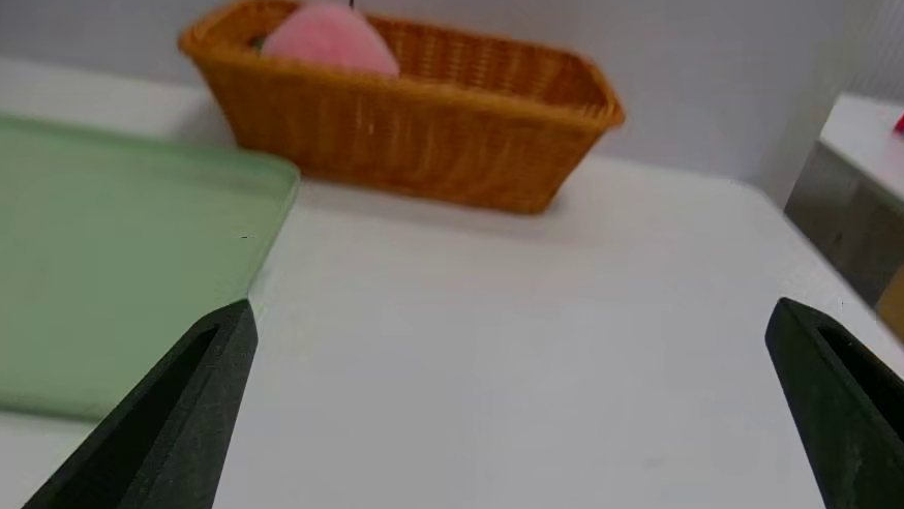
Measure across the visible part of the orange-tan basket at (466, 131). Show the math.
Physical size ≈ 25.3 cm
Edges: (200, 70), (596, 141)
Apparent size = √((596 - 200)² + (141 - 70)²) = 402 px
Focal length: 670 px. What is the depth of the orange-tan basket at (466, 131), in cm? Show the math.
Depth = focal length · physical size / apparent size = 670 · 25.3 / 402 = 42.2 cm
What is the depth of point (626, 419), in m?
0.316
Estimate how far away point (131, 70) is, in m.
0.590
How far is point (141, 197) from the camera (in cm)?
40.4
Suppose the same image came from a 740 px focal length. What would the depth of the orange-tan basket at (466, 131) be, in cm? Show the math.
Depth = focal length · physical size / apparent size = 740 · 25.3 / 402 = 46.6 cm
